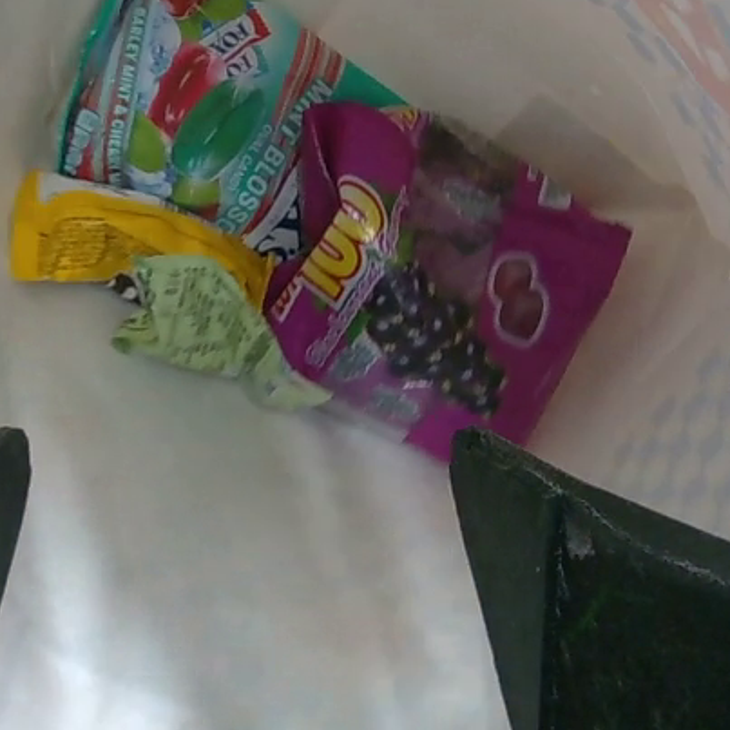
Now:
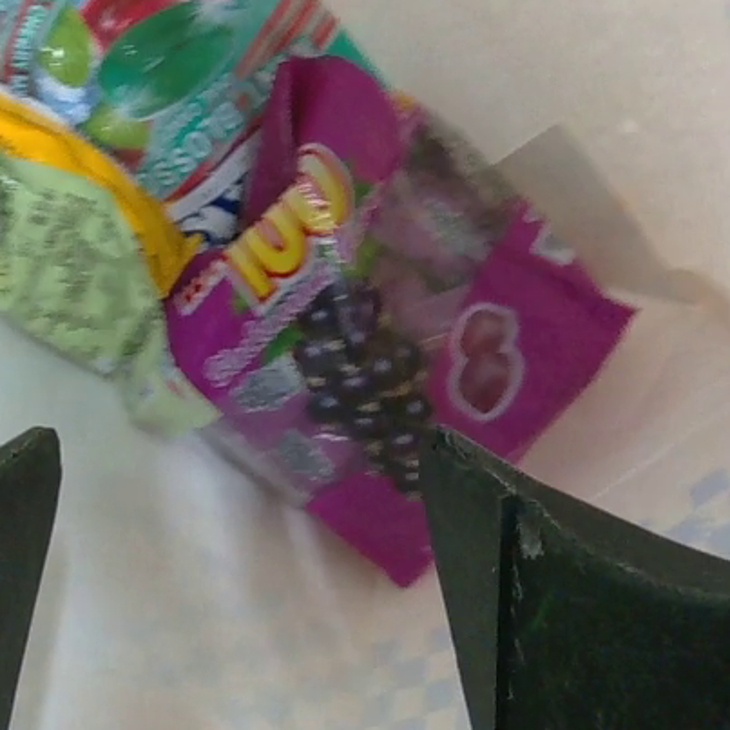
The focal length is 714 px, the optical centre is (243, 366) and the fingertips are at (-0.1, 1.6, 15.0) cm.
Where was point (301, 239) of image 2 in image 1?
[353, 248]
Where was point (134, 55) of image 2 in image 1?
[195, 134]
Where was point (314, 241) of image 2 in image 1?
[363, 248]
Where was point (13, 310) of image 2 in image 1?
[162, 353]
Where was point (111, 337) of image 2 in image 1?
[232, 353]
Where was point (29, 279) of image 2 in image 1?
[171, 331]
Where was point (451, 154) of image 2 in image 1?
[457, 139]
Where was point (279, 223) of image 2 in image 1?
[334, 241]
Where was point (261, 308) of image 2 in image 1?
[337, 305]
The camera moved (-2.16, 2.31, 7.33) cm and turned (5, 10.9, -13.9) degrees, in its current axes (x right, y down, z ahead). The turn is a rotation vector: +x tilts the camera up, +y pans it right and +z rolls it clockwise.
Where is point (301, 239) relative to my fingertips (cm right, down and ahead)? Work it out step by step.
Match in image 1: (353, 248)
Lens distortion: small
With the camera's turn undone = (353, 248) rotated by (-5, -10.9, 13.9) degrees = (234, 325)
Shift in y = 325 − 239 = 86 px
Pixels from centre = 325 − 366 = -41 px
Depth = (focal length × move down − pixels from centre × move ahead) ÷ shift = (714 × 2.31 − (-41) × 7.33) ÷ 86 = (1649.34 − (-300.53)) ÷ 86 = 1949.87 ÷ 86 = 22.7 cm
Right of the camera = (x − centre x) × depth ÷ focal length = (301 − 243) × 22.7 ÷ 714 = 1.8 cm
Down from the camera = (y − centre y) × depth ÷ focal length = (239 − 366) × 22.7 ÷ 714 = -4.0 cm
Offset = (right, down, depth) − fingertips = (1.8, -4.0, 22.7) − (-0.1, 1.6, 15.0) = (1.9, -5.6, 7.7) cm
If I closed now, would that point be between the fingertips? no
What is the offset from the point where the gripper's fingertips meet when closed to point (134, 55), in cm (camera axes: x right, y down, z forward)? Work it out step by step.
Match in image 1: (195, 134)
Lens distortion: small
With the camera's turn undone = (195, 134) rotated by (-5, -10.9, 13.9) degrees = (110, 175)
Shift in y = 175 − 55 = 120 px
Pixels from centre = 175 − 366 = -191 px
Depth = (focal length × move down − pixels from centre × move ahead) ÷ shift = (714 × 2.31 − (-191) × 7.33) ÷ 120 = (1649.34 − (-1400.03)) ÷ 120 = 3049.37 ÷ 120 = 25.4 cm
Right of the camera = (x − centre x) × depth ÷ focal length = (134 − 243) × 25.4 ÷ 714 = -3.9 cm
Down from the camera = (y − centre y) × depth ÷ focal length = (55 − 366) × 25.4 ÷ 714 = -11.1 cm
Offset = (right, down, depth) − fingertips = (-3.9, -11.1, 25.4) − (-0.1, 1.6, 15.0) = (-3.8, -12.7, 10.4) cm
If I closed now, would that point be between the fingertips? no
